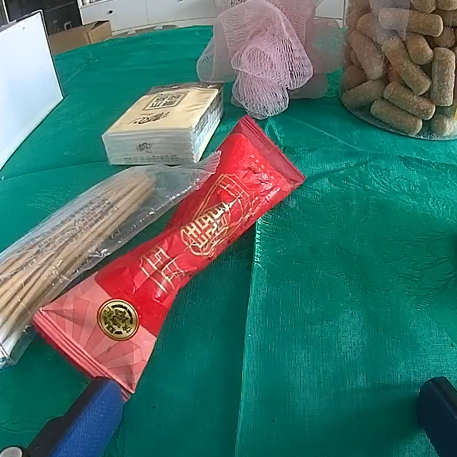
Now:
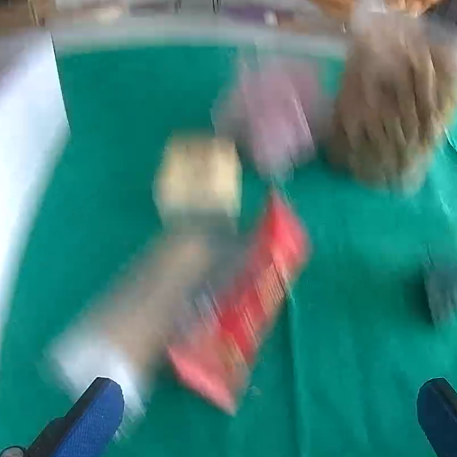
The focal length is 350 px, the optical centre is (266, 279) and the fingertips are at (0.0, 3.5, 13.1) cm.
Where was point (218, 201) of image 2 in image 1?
[174, 137]
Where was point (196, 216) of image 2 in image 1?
[149, 157]
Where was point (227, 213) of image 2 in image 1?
[186, 149]
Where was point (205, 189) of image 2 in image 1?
[163, 126]
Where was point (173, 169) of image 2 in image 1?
[133, 111]
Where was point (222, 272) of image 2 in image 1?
[155, 212]
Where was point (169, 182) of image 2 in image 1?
[123, 122]
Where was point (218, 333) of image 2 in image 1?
[108, 286]
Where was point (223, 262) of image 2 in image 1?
[162, 202]
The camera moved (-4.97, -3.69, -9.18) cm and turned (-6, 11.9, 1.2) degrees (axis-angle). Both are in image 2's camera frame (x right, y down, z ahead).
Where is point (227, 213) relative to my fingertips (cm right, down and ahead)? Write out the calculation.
In image 1: (186, 149)
Lens distortion: noticeable, but triangulation still works here
Without the rotation = (186, 149) rotated by (6, -11.9, -1.2) degrees = (95, 96)
Disparity in x = 95 − 227 = -132 px
Pixels from centre = 95 − 266 = -171 px
Depth = (focal length × move right − pixels from centre × move ahead) / disparity = (350 × (-4.97) − (-171) × (-9.18)) / (-132) = (-1739.5 − 1569.78) / (-132) = -3309.28 / (-132) = 25.1 cm
Right of the camera = (x − centre x) × depth / focal length = (227 − 266) × 25.1 / 350 = -2.8 cm
Down from the camera = (y − centre y) × depth / focal length = (213 − 279) × 25.1 / 350 = -4.7 cm
From the fingertips = (right, down, depth) − fingertips = (-2.8, -4.7, 25.1) − (0.0, 3.5, 13.1) = (-2.8, -8.2, 12.0) cm
Is that point where the fingertips would close? no
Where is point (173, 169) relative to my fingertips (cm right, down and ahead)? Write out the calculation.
In image 1: (133, 111)
Lens distortion: too large to triangulate
Depth by eye ≈ 24.8 cm
Right of the camera ≈ -7.0 cm
Down from the camera ≈ -8.3 cm
From the fingertips = (right, down, depth) − fingertips = (-7.0, -8.3, 24.8) − (0.0, 3.5, 13.1) = (-7.0, -11.8, 11.7) cm
Is that point where the fingertips would close? no
